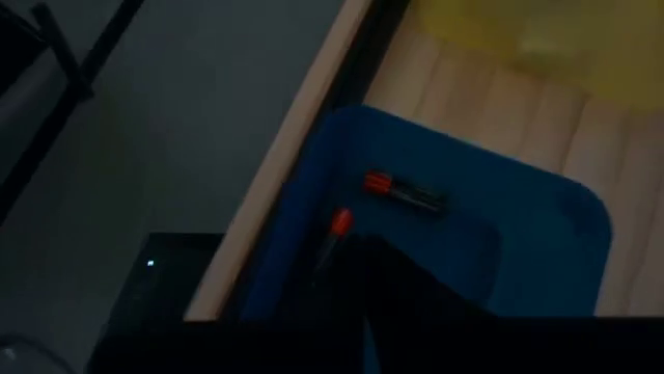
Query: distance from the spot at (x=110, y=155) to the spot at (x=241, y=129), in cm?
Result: About 42.1 cm
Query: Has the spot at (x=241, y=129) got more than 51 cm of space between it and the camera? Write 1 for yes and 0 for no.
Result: 1
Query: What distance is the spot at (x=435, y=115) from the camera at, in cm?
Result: About 20.2 cm
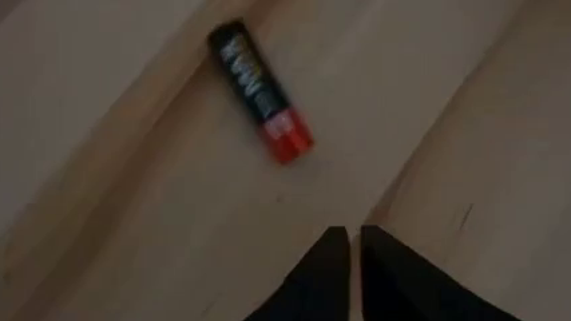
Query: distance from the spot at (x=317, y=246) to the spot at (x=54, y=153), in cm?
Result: About 9.4 cm
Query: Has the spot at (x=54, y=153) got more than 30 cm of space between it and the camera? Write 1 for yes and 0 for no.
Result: 0
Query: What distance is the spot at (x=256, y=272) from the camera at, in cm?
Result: About 14.4 cm
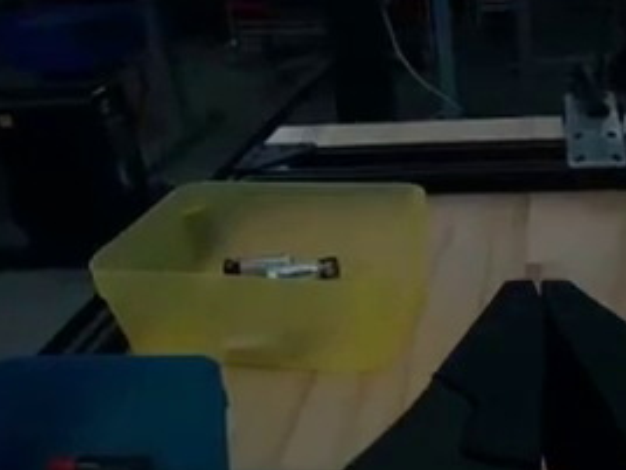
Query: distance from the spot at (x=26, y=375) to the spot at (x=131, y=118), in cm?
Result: About 234.3 cm
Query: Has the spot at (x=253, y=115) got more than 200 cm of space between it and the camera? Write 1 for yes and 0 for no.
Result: 1
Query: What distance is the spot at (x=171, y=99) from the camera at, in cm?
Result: About 337.4 cm
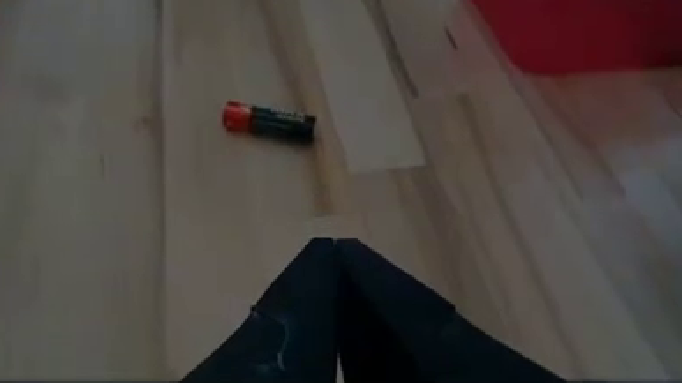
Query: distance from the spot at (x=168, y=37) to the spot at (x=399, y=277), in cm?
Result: About 30.5 cm
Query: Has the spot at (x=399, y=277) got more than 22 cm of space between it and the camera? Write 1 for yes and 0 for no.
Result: 0
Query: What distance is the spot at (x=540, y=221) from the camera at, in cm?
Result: About 28.7 cm
